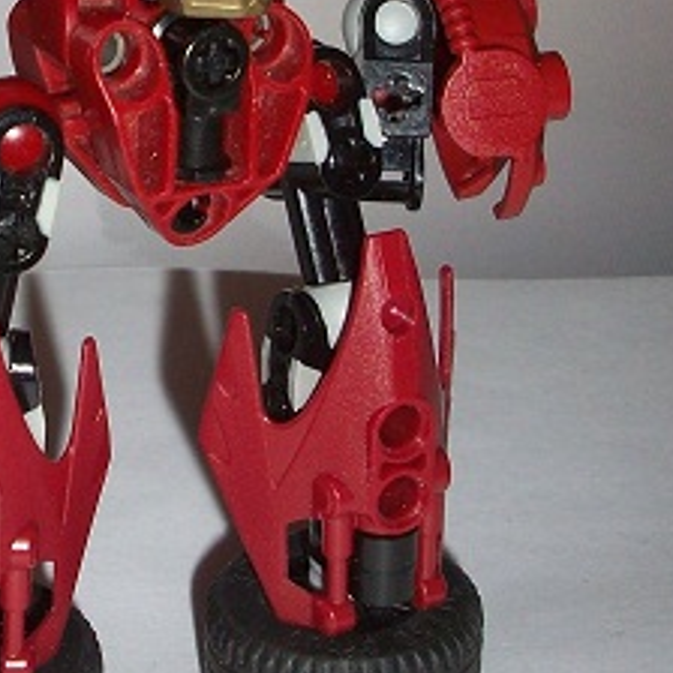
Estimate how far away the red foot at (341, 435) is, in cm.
21.9
